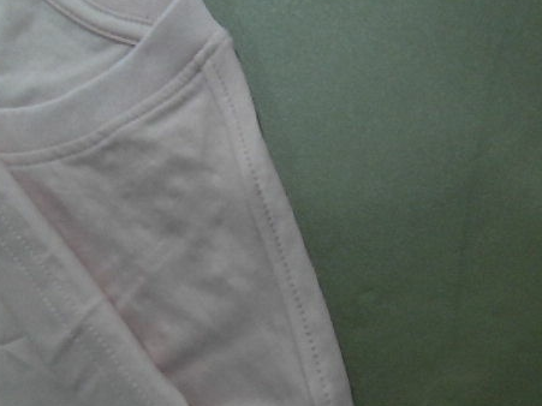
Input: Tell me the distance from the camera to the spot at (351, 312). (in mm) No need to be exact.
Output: 166 mm
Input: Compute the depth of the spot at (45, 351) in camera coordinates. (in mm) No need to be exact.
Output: 178 mm
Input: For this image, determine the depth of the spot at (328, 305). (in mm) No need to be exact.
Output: 167 mm
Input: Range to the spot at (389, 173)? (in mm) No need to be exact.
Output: 169 mm
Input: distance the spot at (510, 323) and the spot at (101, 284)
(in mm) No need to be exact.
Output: 125 mm
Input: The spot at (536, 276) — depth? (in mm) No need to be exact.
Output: 159 mm
